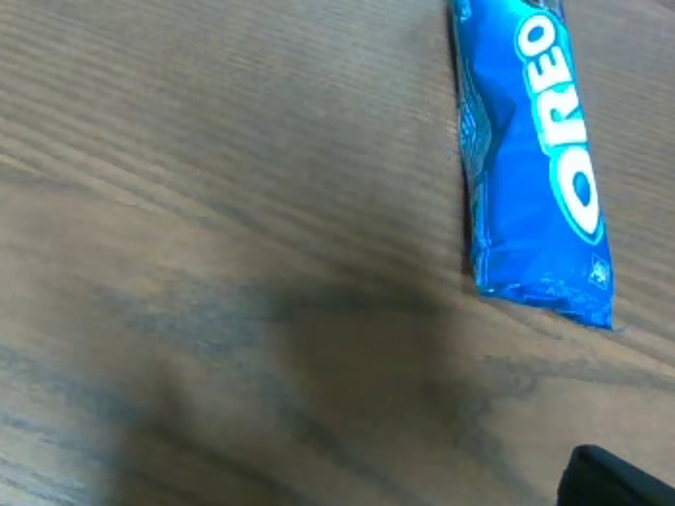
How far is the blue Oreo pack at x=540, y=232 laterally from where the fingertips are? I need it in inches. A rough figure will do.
4 in to the right
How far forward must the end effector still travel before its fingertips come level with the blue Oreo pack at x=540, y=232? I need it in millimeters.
115 mm
